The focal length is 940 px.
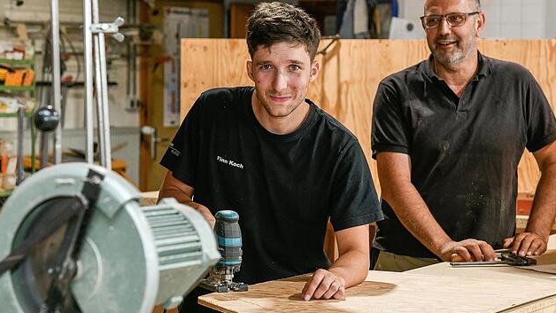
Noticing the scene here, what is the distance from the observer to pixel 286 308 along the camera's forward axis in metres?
2.29

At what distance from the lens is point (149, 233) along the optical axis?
1278 millimetres

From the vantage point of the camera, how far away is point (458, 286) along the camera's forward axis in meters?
2.59

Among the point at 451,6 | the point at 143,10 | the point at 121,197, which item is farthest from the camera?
the point at 143,10

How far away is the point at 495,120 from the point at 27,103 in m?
4.22

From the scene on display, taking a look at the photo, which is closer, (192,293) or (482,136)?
(192,293)

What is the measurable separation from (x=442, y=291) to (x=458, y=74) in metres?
1.10

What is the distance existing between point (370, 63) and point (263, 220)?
2498 millimetres

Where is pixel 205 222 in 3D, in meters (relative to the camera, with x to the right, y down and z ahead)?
(-0.11, 0.10, 1.41)

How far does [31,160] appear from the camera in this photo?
7.09 meters

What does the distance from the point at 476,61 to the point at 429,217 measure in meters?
0.63

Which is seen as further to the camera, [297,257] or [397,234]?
[397,234]

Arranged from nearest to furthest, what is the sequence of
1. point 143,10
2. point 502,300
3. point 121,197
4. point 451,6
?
point 121,197 < point 502,300 < point 451,6 < point 143,10

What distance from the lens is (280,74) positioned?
8.23ft

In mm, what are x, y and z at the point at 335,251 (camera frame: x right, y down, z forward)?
(297, 492, 4899)

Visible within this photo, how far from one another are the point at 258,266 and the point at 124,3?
6330 mm

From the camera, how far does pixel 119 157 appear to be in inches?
336

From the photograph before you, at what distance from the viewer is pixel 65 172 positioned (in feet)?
4.35

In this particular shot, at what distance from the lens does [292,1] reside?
9460 millimetres

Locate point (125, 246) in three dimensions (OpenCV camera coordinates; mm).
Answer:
(-206, 121, 1278)

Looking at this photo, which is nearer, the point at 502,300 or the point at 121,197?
the point at 121,197

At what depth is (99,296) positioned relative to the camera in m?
1.29

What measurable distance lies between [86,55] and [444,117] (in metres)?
2.02
